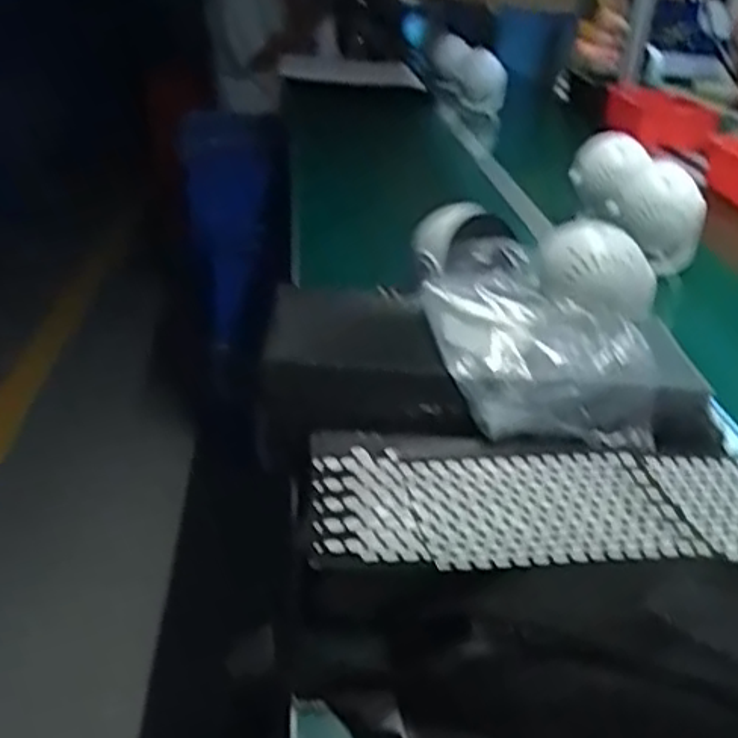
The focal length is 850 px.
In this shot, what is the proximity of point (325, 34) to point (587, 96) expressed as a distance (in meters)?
0.746

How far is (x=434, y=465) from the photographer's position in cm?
55.1

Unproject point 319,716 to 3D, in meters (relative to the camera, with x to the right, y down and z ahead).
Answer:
(-0.026, 0.179, 0.424)

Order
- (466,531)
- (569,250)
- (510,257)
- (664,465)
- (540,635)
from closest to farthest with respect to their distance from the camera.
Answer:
(540,635), (466,531), (664,465), (510,257), (569,250)

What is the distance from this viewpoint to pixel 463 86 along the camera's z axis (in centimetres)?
210.8

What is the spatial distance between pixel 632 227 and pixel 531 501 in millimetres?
653

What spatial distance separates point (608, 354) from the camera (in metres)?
0.602

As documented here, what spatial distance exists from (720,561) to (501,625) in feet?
0.517

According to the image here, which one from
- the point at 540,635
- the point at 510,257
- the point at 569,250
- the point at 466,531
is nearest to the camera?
the point at 540,635

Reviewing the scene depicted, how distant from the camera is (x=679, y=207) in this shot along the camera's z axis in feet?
3.471

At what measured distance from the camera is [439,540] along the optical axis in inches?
19.05

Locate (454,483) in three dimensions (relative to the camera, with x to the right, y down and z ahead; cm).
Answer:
(5.5, 7.4, 53.9)

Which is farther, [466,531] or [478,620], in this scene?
[466,531]

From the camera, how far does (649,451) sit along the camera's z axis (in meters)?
0.586

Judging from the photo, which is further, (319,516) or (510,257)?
(510,257)

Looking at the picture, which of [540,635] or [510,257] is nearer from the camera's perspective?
[540,635]

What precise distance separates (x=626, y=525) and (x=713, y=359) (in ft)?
3.360

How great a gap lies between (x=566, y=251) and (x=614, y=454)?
26.2 cm

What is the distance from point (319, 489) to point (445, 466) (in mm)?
83

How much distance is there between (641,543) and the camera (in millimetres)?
485

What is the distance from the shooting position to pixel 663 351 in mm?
594

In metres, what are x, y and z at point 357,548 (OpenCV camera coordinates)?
(-0.006, 0.103, 0.478)

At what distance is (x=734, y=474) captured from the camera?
0.572 metres
